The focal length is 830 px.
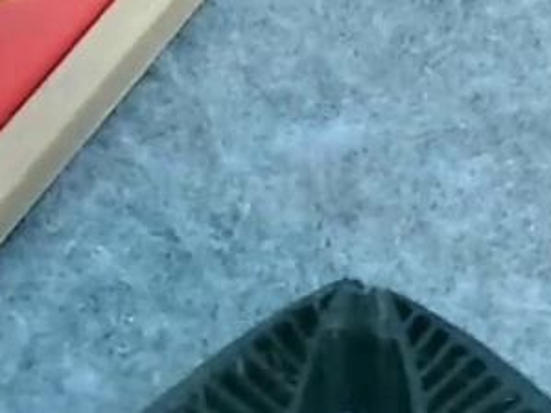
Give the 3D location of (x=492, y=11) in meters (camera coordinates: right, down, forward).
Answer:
(0.043, -0.039, 0.159)

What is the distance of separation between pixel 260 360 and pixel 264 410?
10 millimetres

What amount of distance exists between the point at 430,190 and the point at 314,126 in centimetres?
2.6

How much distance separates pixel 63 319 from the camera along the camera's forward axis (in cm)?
16.2

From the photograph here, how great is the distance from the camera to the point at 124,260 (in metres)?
0.16

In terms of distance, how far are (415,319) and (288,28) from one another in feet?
0.24

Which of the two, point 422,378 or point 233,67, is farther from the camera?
point 233,67

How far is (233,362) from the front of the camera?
0.11 metres

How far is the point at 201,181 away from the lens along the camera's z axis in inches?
6.41

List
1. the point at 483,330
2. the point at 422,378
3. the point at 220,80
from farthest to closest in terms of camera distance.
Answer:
the point at 220,80 → the point at 483,330 → the point at 422,378

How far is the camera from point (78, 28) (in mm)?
164

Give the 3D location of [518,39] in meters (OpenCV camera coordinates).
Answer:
(0.047, -0.033, 0.157)

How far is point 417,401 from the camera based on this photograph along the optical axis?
0.332 feet

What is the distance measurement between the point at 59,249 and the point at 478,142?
0.265ft

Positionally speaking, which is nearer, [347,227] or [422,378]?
[422,378]

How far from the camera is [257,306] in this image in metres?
0.15

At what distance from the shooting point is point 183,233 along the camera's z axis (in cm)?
16.1

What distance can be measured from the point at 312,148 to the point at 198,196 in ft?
0.08

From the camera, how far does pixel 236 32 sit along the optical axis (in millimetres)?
169

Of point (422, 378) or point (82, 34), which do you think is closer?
point (422, 378)

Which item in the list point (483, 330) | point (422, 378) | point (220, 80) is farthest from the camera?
point (220, 80)

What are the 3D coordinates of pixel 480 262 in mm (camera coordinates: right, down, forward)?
(37, 11, 150)

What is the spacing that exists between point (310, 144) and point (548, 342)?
5.7 centimetres
